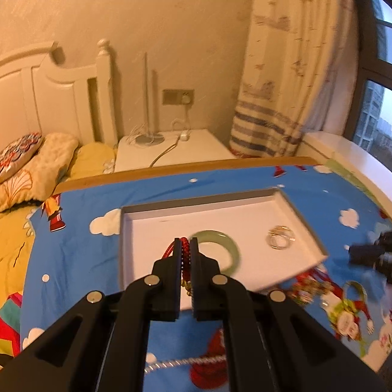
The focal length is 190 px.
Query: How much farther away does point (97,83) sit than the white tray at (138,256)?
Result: Roughly 44.0 centimetres
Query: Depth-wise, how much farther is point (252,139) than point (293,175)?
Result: Roughly 37.0 centimetres
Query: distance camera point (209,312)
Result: Roughly 6.6 centimetres
